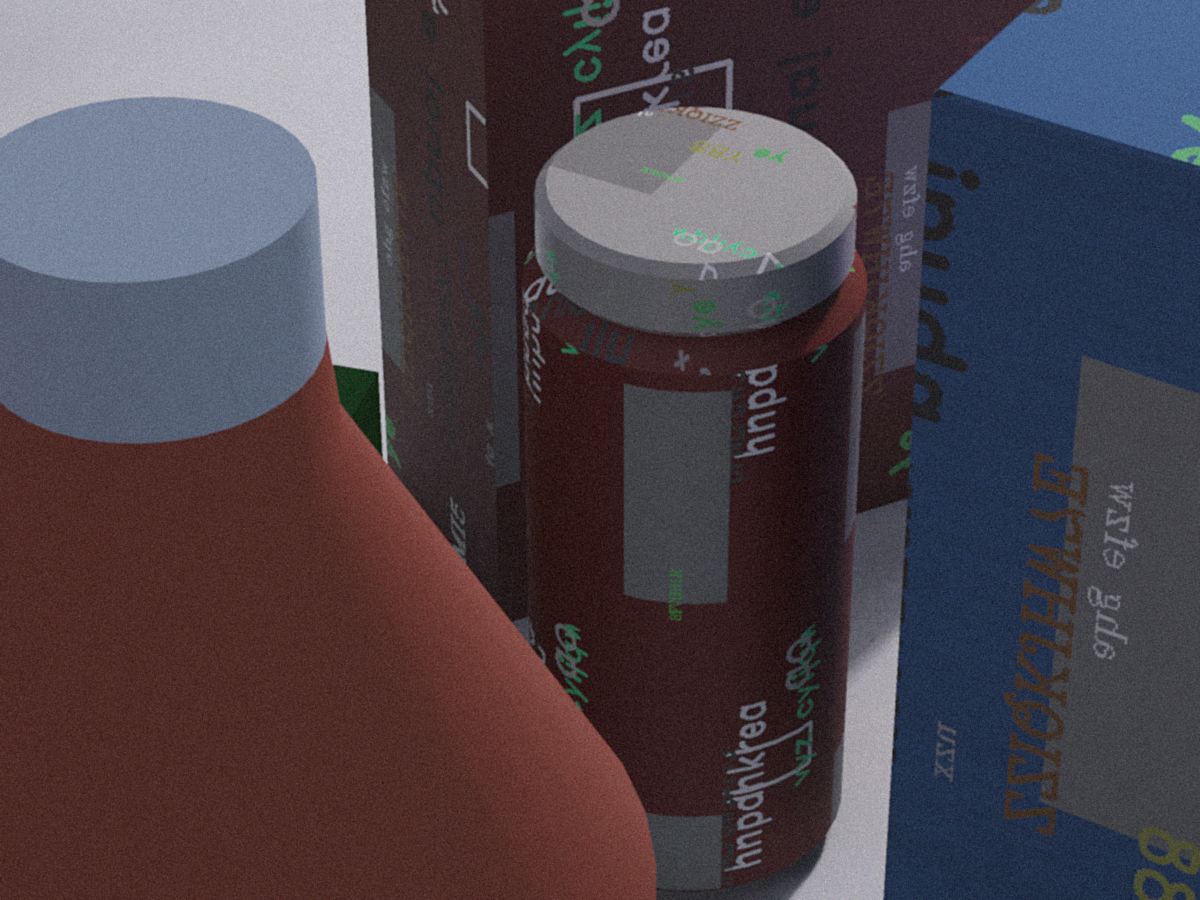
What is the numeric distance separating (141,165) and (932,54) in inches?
17.06

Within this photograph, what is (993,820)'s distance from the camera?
0.604m

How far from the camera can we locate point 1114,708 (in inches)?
22.63

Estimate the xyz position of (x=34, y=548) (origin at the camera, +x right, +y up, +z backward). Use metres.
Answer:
(-0.048, -0.008, -0.292)

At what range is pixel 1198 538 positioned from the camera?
0.546 meters

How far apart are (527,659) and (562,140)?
35.8cm

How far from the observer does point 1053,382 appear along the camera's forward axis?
1.793ft

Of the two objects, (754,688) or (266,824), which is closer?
(266,824)

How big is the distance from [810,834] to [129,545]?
392mm

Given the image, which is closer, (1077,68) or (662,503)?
(1077,68)

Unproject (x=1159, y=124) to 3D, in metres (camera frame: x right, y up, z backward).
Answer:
(0.085, 0.050, -0.521)

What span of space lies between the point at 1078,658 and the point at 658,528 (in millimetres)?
82

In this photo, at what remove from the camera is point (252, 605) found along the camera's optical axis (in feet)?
0.957

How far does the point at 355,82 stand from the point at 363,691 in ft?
2.112

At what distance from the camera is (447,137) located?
26.93 inches

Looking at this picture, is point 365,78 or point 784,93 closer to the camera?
point 784,93

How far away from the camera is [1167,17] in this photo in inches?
21.61

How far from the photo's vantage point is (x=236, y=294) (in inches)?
10.99

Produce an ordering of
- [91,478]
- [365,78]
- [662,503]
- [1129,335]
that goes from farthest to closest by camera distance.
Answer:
[365,78] → [662,503] → [1129,335] → [91,478]

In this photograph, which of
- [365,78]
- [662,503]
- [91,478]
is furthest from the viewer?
[365,78]

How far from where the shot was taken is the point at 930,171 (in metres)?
0.539

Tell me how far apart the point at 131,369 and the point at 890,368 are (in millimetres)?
479

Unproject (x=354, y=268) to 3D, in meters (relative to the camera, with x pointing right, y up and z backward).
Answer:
(-0.061, 0.045, -0.853)
